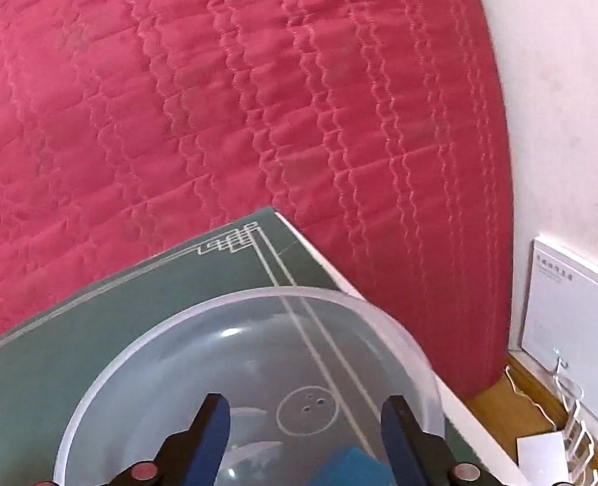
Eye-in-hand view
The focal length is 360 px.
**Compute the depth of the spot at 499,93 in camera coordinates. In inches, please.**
22.9 inches

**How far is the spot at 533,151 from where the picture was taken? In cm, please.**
58.6 centimeters

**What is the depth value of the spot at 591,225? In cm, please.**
50.9 centimeters

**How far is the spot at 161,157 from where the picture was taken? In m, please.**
0.463 meters

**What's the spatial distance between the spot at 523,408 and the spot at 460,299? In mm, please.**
436 millimeters

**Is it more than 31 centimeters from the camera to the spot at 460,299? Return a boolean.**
True

